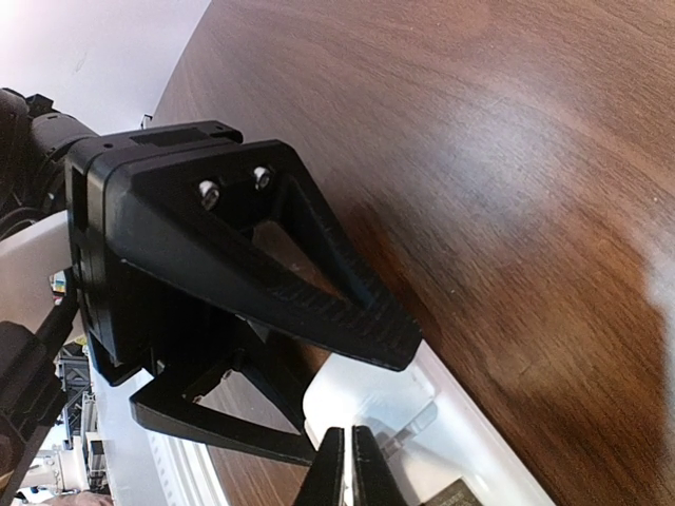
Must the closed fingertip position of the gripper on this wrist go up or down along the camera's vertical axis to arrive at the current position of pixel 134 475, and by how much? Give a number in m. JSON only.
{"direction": "down", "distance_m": 0.227}

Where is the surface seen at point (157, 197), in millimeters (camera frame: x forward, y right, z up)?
(69, -39, 11)

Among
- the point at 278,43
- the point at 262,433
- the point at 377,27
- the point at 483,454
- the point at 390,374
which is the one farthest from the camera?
the point at 278,43

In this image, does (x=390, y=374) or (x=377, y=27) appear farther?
(x=377, y=27)

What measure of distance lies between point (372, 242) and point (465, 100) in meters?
0.059

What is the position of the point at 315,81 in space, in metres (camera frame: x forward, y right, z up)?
(0.167, -0.013, 0.086)

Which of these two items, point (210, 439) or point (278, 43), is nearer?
point (210, 439)

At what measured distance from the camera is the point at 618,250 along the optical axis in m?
0.070

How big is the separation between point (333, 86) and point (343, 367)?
124 mm

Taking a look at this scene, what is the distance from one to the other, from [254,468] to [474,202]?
166 mm

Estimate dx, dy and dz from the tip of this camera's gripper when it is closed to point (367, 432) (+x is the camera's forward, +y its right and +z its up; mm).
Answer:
(-7, 5, 7)

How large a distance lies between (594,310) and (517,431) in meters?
0.038

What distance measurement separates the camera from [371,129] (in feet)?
0.443

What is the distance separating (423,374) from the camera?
3.40 inches

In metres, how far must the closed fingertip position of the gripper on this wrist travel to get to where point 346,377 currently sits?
0.020

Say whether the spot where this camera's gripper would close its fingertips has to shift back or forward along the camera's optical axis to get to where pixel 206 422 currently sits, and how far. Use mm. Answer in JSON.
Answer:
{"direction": "forward", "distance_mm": 17}

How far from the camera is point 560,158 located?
0.273 feet

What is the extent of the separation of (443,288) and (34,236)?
13.8 centimetres

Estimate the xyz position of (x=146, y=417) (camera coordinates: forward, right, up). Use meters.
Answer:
(0.107, -0.072, -0.061)

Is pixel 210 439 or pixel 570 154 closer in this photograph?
pixel 570 154

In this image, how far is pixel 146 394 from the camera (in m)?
0.109

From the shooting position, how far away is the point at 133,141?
3.42 inches

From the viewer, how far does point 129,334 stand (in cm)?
9.9

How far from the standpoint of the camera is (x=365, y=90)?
14.1 cm

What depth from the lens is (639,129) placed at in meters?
0.067

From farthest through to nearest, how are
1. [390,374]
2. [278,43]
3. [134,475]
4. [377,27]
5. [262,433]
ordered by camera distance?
1. [134,475]
2. [278,43]
3. [377,27]
4. [262,433]
5. [390,374]
